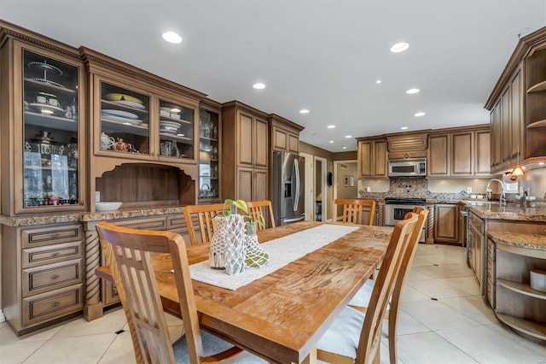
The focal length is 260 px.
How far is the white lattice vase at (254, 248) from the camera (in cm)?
124.9
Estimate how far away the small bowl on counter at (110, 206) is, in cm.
247.9
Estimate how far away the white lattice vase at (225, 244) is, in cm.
112.1
